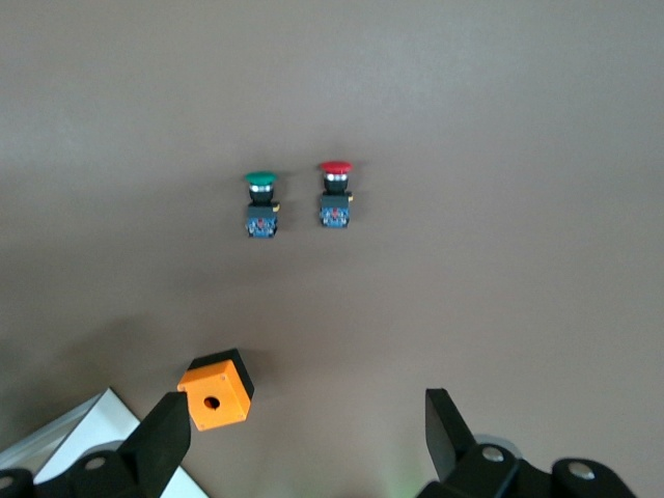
What's the depth of the spot at pixel column 242, row 248 in this frame? Answer: ~54.0 centimetres
Where along the depth axis is the orange box at column 216, row 389, counting from the camera? Answer: ~53.4 centimetres
Between the spot at pixel column 336, row 459 and the spot at pixel column 5, row 177, which is further from where the shot was taken? Answer: the spot at pixel column 336, row 459
